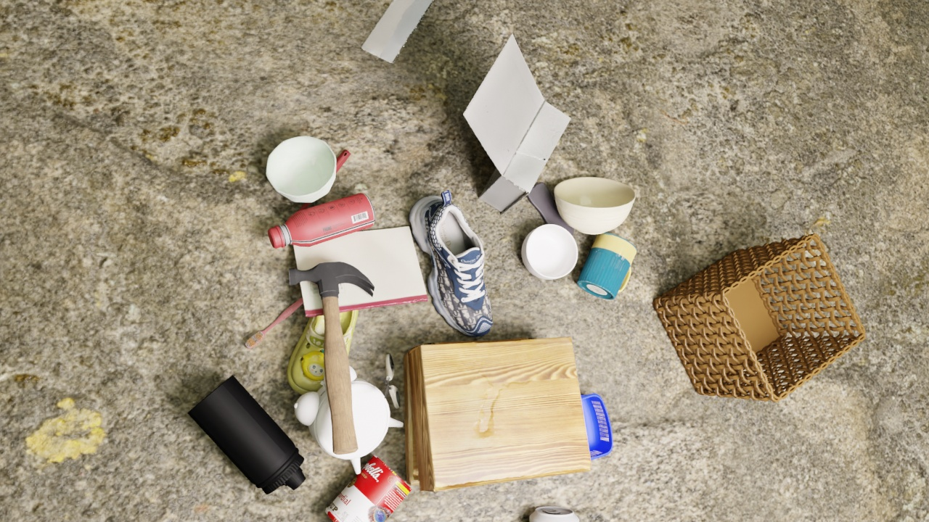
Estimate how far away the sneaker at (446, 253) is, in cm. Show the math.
Edges: (435, 195), (474, 336)
Actual size across the view ≈ 25.5 cm
Size in pixels = √((474 − 435)² + (336 − 195)²) = 146 px
Focal length ≈ 670 px
Depth = focal length × actual size / size in pixels = 670 × 25.5 / 146 = 117.0 cm
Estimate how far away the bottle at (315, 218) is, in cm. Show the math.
Edges: (269, 238), (373, 208)
Actual size across the view ≈ 18.2 cm
Size in pixels = √((373 − 269)² + (238 − 208)²) = 108 px
Depth = focal length × actual size / size in pixels = 670 × 18.2 / 108 = 112.9 cm
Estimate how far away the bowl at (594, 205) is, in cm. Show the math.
Edges: (554, 198), (635, 198)
Actual size across the view ≈ 15.5 cm
Size in pixels = 635 − 554 = 81 px
Depth = focal length × actual size / size in pixels = 670 × 15.5 / 81 = 128.2 cm
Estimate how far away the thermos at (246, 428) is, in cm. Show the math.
Edges: (210, 392), (296, 488)
Actual size across the view ≈ 20.3 cm
Size in pixels = √((296 − 210)² + (488 − 392)²) = 129 px
Depth = focal length × actual size / size in pixels = 670 × 20.3 / 129 = 105.4 cm
